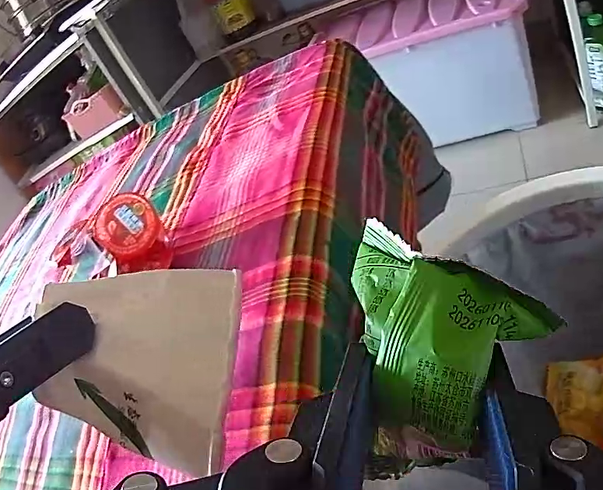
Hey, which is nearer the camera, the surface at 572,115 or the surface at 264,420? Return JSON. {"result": "surface at 264,420"}
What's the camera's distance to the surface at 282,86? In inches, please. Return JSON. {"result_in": 17.6}
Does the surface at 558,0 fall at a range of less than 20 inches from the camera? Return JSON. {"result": false}
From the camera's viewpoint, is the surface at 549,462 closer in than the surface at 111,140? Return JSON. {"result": true}
